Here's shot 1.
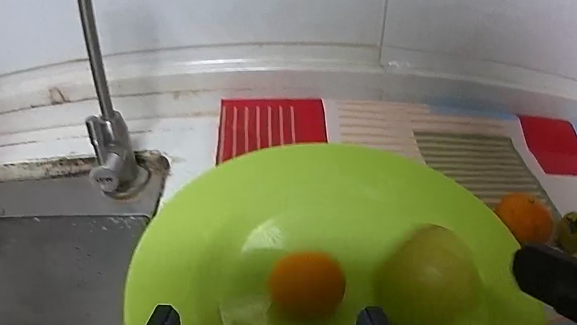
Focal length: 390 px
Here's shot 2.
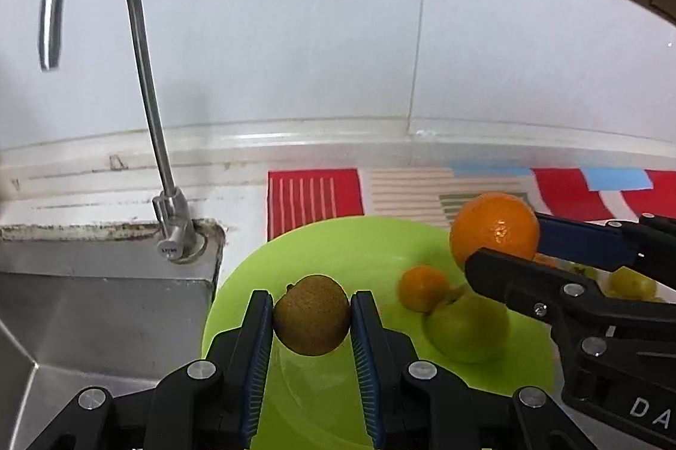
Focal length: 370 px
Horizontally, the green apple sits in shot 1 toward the right.
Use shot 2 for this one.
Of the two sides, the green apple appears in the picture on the right.
